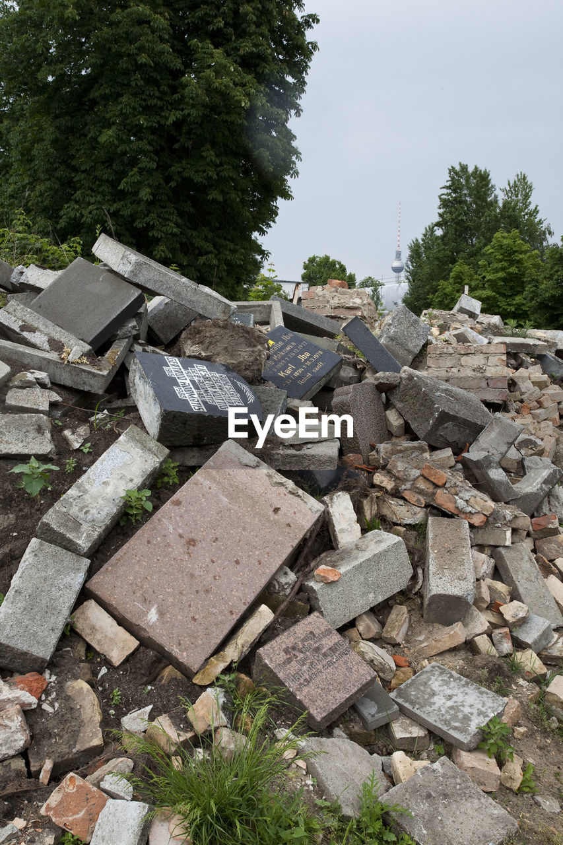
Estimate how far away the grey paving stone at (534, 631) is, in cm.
407.0
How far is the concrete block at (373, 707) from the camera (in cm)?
327.5
